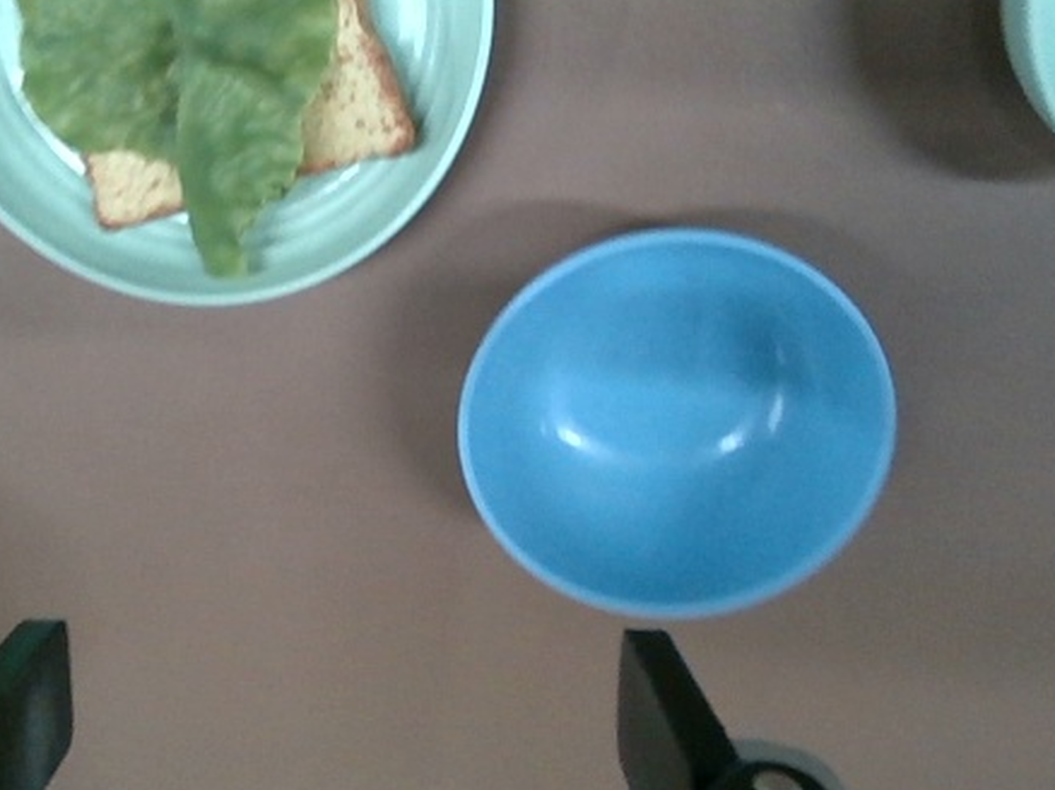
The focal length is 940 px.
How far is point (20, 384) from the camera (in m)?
0.381
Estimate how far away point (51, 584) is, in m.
0.415
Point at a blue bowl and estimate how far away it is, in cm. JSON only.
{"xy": [678, 417], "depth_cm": 34.3}
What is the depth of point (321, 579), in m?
0.398
